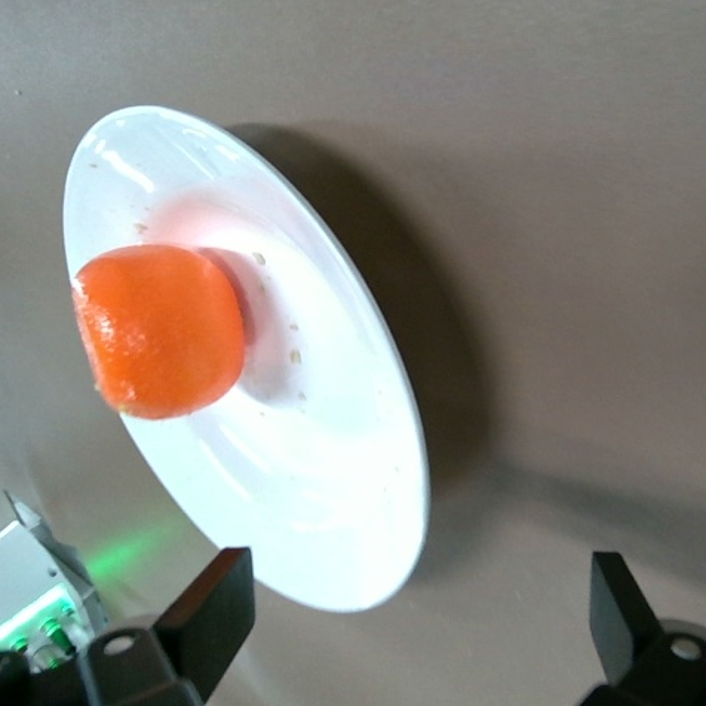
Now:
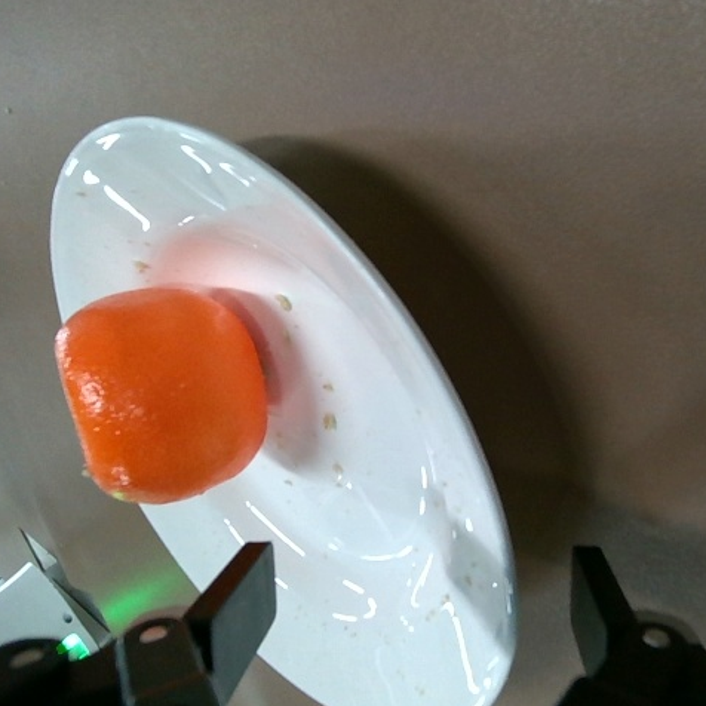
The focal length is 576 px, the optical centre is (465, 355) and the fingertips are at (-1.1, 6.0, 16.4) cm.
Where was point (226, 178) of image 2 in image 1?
[216, 156]
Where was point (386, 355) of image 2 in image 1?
[342, 304]
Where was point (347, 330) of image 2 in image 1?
[309, 279]
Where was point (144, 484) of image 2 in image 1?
[145, 398]
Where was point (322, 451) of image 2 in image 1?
[289, 382]
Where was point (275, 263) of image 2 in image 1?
[253, 225]
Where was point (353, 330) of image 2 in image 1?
[313, 278]
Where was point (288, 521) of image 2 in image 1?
[261, 447]
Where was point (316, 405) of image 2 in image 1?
[285, 343]
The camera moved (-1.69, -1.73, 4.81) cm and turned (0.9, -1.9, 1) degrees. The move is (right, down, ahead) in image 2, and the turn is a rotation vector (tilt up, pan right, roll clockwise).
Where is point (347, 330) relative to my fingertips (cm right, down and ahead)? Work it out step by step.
Match in image 1: (309, 279)
Lens distortion: small
Without the rotation = (309, 279) rotated by (-0.9, 1.9, -1) degrees = (328, 291)
Parallax in y = 291 - 330 = -39 px
Pixels from centre = 291 - 355 = -64 px
Depth = (focal length * move down - pixels from centre * move ahead) / parallax = (576 * (-1.73) - (-64) * 4.81) / (-39) = (-996.48 - (-307.84)) / (-39) = -688.64 / (-39) = 17.7 cm
Right of the camera = (x - centre x) * depth / focal length = (347 - 465) * 17.7 / 576 = -3.6 cm
Down from the camera = (y - centre y) * depth / focal length = (330 - 355) * 17.7 / 576 = -0.8 cm
Offset = (right, down, depth) - fingertips = (-3.6, -0.8, 17.7) - (-1.1, 6.0, 16.4) = (-2.5, -6.8, 1.3) cm
Between the fingers? no
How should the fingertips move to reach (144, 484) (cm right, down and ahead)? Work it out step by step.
Match in image 1: (145, 398)
Lens distortion: small
Without the rotation = (145, 398) rotated by (-0.9, 1.9, -1) degrees = (170, 412)
Parallax in y = 412 - 484 = -72 px
Pixels from centre = 412 - 355 = 57 px
Depth = (focal length * move down - pixels from centre * move ahead) / parallax = (576 * (-1.73) - 57 * 4.81) / (-72) = (-996.48 - 274.17) / (-72) = -1270.65 / (-72) = 17.6 cm
Right of the camera = (x - centre x) * depth / focal length = (144 - 465) * 17.6 / 576 = -9.8 cm
Down from the camera = (y - centre y) * depth / focal length = (484 - 355) * 17.6 / 576 = 3.9 cm
Offset = (right, down, depth) - fingertips = (-9.8, 3.9, 17.6) - (-1.1, 6.0, 16.4) = (-8.7, -2.1, 1.2) cm
Between the fingers? no
